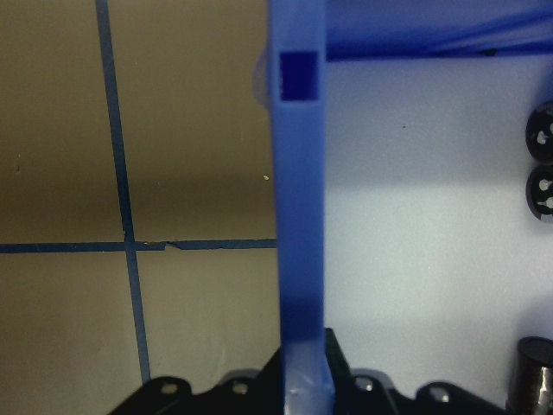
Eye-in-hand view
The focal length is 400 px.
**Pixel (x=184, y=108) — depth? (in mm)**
373

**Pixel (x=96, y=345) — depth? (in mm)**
439

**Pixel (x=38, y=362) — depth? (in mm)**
442

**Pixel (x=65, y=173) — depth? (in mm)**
385

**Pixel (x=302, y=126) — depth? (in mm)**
94

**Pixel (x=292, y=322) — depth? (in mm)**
110

